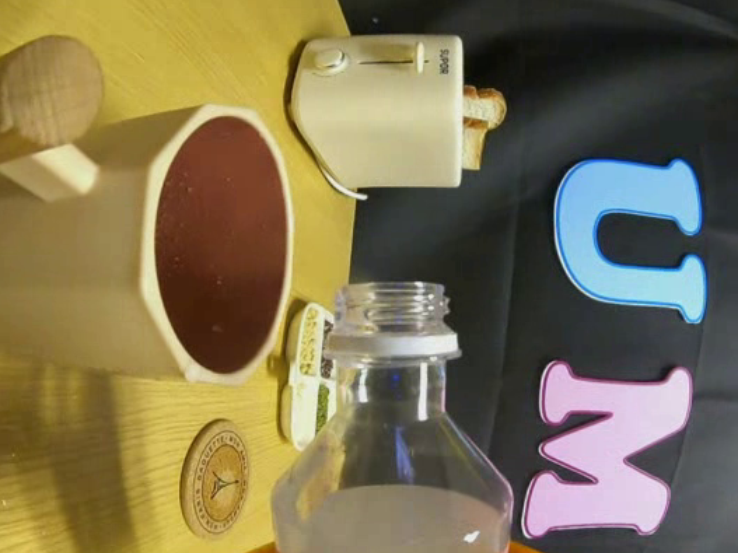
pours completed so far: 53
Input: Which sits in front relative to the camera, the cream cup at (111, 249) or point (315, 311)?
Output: The nearer one is the cream cup at (111, 249).
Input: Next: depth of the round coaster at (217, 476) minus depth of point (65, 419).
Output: About 3.6 inches further away.
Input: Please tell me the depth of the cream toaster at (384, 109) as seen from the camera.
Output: It's 15.8 inches away.
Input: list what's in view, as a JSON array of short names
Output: ["cream pitcher with wooden handle", "toaster", "bread slices", "clear bottle", "round coaster", "divided white tray", "blue letter U", "pink letter M", "wooden table", "black cloth backdrop"]
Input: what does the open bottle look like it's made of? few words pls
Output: Clear plastic
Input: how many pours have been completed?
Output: 53 pours have been completed so far.
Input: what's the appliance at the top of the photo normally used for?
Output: It's used for browning slices of bread.
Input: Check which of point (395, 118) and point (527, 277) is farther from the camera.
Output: That would be point (527, 277).
